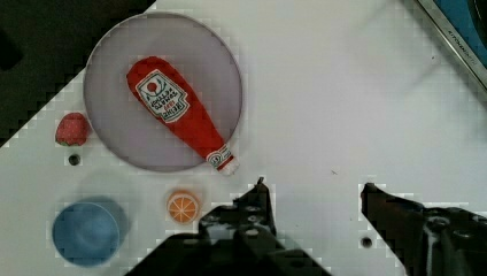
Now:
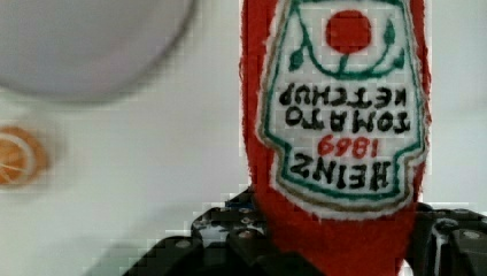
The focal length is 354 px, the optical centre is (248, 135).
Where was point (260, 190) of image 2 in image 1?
moved
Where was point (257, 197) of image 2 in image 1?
moved
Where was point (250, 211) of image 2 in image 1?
on the gripper
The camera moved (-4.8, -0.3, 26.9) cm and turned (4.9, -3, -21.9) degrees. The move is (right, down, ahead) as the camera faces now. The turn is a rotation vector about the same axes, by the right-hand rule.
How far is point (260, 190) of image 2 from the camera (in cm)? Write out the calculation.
Match in image 1: it moved, so can't triangulate
Depth ≈ 12.0 cm
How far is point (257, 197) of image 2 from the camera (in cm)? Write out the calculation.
Match in image 1: it moved, so can't triangulate
Depth ≈ 12.1 cm
